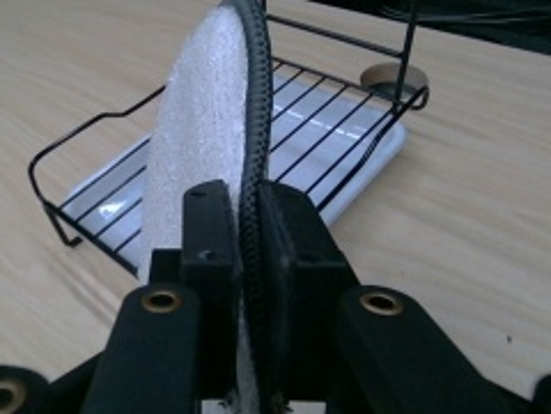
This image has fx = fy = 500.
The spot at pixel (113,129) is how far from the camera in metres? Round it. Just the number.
0.37
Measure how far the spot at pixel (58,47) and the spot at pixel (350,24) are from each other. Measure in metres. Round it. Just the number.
0.28
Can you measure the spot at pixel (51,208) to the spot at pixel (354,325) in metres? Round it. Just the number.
0.23
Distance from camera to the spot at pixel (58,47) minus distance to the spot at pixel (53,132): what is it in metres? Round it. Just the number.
0.09
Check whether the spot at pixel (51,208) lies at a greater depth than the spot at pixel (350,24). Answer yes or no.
no
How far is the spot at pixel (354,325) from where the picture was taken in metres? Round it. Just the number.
0.07
